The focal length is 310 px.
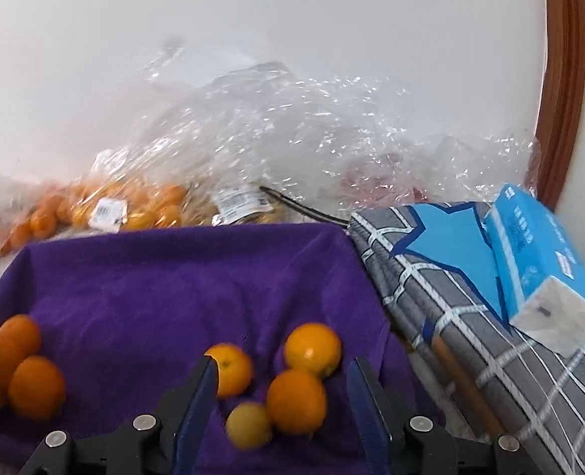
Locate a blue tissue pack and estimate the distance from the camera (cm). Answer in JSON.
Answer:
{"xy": [539, 265], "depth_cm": 17.0}

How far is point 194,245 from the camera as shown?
0.865 ft

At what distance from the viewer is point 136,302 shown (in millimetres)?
229

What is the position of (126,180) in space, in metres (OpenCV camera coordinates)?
(-0.204, -0.078, 0.343)

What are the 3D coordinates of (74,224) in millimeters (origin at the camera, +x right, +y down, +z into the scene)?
(-283, -29, 333)

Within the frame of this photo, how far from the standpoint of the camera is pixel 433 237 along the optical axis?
0.25 metres

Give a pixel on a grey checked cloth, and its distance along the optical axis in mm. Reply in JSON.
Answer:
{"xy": [527, 344], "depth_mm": 172}

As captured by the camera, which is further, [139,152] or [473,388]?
[139,152]

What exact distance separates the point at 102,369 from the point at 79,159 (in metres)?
0.35

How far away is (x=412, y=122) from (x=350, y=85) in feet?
0.34

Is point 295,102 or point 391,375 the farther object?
point 295,102

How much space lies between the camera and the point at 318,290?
23.0 centimetres

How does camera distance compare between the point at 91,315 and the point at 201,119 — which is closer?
the point at 91,315

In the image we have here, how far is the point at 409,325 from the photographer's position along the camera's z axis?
202mm

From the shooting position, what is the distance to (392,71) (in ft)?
1.18

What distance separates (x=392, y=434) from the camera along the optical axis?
0.07 meters

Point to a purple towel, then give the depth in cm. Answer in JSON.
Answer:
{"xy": [157, 285], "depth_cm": 24.6}

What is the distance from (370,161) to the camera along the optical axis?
35.9 centimetres

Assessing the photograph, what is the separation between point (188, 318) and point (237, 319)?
0.04 m

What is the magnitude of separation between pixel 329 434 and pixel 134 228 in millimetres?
276
